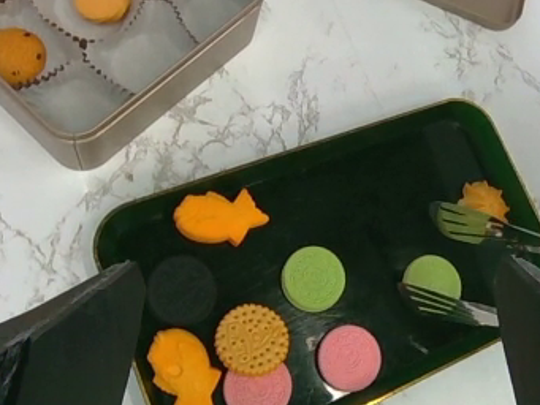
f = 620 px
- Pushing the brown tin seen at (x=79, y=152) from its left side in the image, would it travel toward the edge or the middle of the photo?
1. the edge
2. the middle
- 2
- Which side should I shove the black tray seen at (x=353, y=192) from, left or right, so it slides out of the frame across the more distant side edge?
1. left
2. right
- 2
